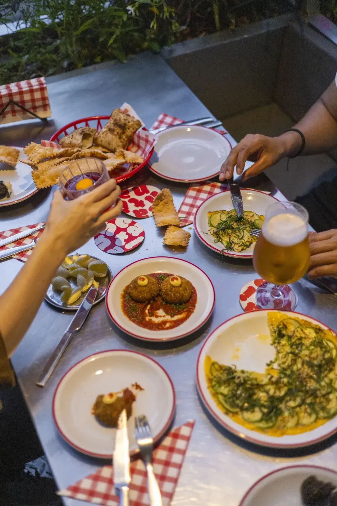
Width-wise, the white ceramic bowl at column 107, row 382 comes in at 18 centimeters.
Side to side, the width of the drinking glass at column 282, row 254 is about 9 centimeters.
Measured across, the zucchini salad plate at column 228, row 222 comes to 16 centimeters.
